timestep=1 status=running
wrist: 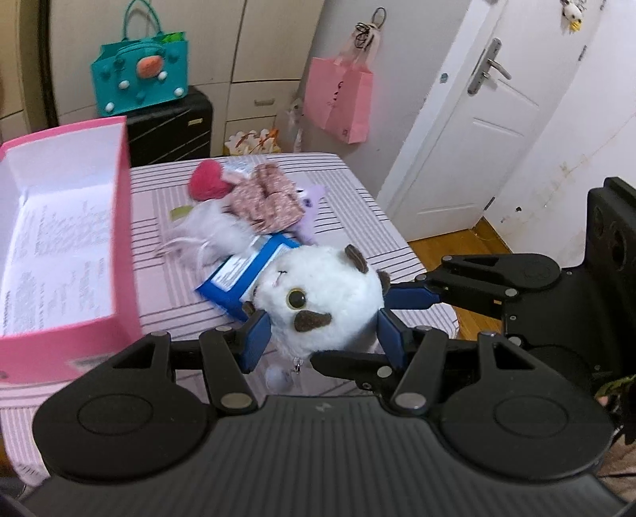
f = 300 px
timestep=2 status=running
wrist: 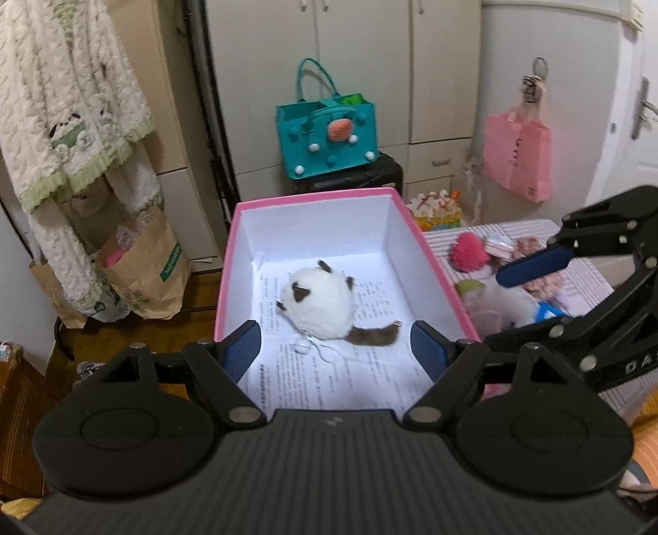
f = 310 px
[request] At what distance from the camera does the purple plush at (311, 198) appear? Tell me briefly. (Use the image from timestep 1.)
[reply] Its depth is about 40.2 cm.
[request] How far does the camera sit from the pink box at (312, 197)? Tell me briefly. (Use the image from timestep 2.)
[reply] The camera is 38.2 cm from the pink box at (312, 197).
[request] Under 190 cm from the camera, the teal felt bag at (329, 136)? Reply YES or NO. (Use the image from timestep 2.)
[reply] YES
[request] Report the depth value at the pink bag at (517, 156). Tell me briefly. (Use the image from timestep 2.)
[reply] Estimated at 90.6 cm.
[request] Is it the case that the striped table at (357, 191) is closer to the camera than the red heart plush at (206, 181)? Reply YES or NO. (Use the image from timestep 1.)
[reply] NO
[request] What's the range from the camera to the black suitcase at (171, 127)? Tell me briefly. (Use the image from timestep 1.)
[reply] Its depth is about 79.5 cm.
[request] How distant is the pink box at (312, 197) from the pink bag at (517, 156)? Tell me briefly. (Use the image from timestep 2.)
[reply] Close to 90.3 cm.
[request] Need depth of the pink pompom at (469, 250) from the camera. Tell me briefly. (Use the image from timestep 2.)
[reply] Around 40.5 cm.
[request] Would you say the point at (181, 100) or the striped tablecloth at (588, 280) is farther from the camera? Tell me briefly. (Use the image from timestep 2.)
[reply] I'd go with the point at (181, 100).
